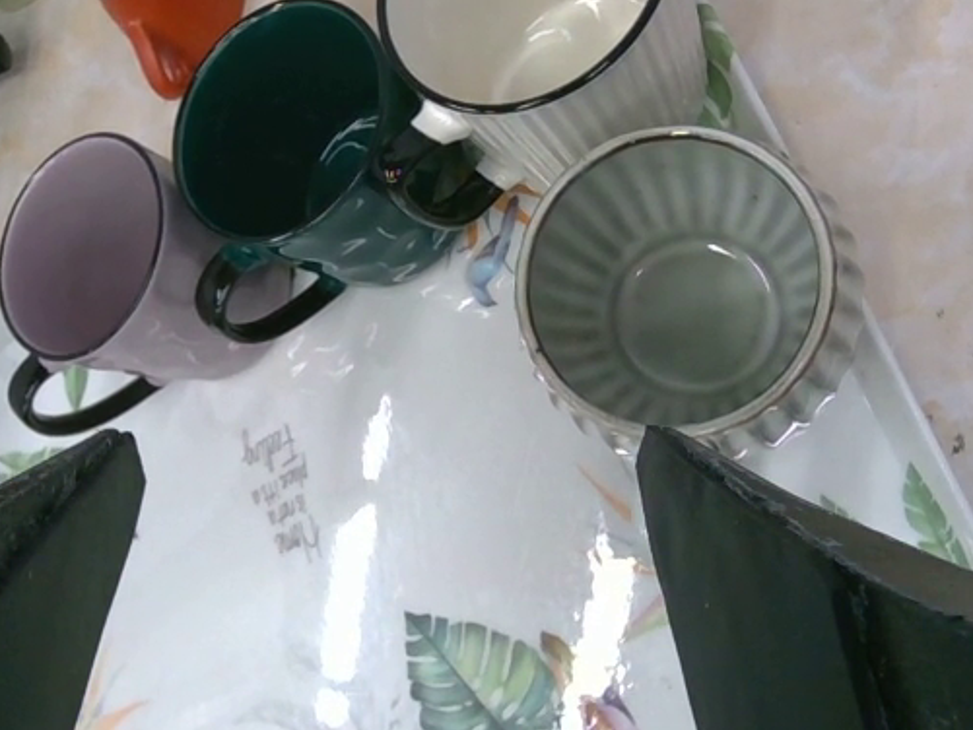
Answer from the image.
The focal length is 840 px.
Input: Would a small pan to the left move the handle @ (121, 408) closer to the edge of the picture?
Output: no
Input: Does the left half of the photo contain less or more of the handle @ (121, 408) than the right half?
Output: more
